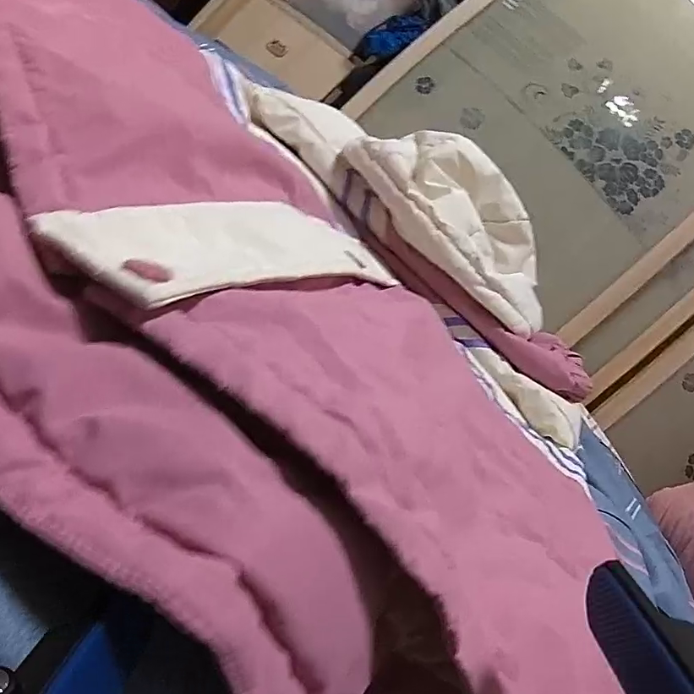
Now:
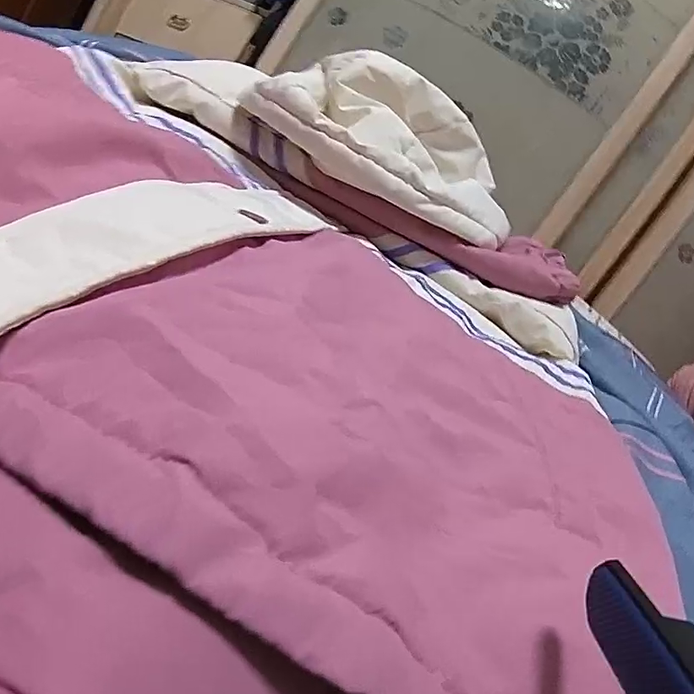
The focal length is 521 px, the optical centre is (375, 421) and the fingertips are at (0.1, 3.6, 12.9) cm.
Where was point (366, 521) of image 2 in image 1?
[434, 502]
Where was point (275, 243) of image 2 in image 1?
[368, 287]
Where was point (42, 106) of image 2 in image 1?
[204, 109]
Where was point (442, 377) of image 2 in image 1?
[479, 426]
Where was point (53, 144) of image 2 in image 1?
[219, 149]
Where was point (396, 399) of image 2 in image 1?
[453, 429]
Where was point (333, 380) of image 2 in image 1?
[421, 401]
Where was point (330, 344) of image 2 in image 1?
[417, 375]
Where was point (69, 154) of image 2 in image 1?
[228, 161]
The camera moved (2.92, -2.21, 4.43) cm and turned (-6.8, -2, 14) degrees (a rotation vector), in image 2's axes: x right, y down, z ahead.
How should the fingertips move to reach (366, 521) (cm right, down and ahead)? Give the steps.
Match in image 1: (434, 502)
Lens distortion: small
Without the rotation = (434, 502) rotated by (6.8, 2, -14) degrees = (462, 422)
Disparity in y = 422 − 521 = -99 px
Pixels from centre = 422 − 421 = 1 px
Depth = (focal length × move down − pixels from centre × move ahead) ÷ disparity = (521 × (-2.21) − 1 × 4.43) ÷ (-99) = (-1151.41 − 4.43) ÷ (-99) = -1155.84 ÷ (-99) = 11.7 cm
Right of the camera = (x − centre x) × depth ÷ focal length = (366 − 375) × 11.7 ÷ 521 = -0.2 cm
Down from the camera = (y − centre y) × depth ÷ focal length = (521 − 421) × 11.7 ÷ 521 = 2.2 cm
Offset = (right, down, depth) − fingertips = (-0.2, 2.2, 11.7) − (0.1, 3.6, 12.9) = (-0.3, -1.4, -1.2) cm
Between the fingers? maybe
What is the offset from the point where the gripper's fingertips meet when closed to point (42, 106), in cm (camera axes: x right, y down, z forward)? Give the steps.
Match in image 1: (204, 109)
Lens distortion: too large to triangulate
Depth by eye ≈ 18.4 cm
Right of the camera ≈ -16.6 cm
Down from the camera ≈ -15.7 cm
Offset = (right, down, depth) − fingertips = (-16.6, -15.7, 18.4) − (0.1, 3.6, 12.9) = (-16.7, -19.3, 5.5) cm
Between the fingers? no
